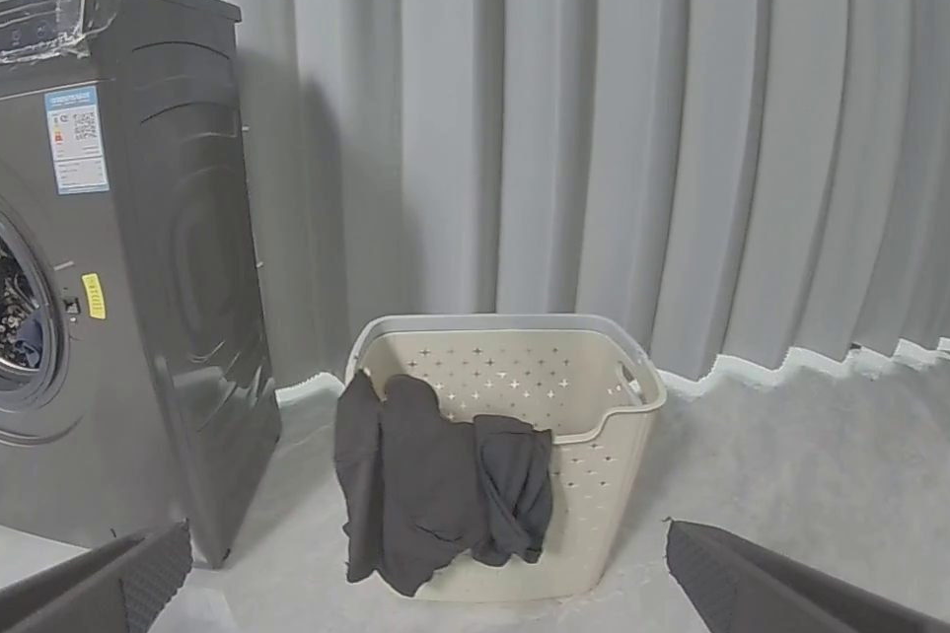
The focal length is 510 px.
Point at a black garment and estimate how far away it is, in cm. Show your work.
Position in the image: (432, 489)
Opposite edges: (340, 484), (548, 484)
Apparent span = 548 - 340 = 208 px
Physical span ~ 22.5 cm
Depth = focal length * physical span / apparent span = 510 * 22.5 / 208 = 55.2 cm
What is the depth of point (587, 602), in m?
0.649
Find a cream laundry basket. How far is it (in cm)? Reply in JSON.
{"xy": [570, 374], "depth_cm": 78.8}
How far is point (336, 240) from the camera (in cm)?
106.1
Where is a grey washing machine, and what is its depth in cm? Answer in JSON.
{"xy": [37, 237], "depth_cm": 52.1}
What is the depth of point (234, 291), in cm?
81.4
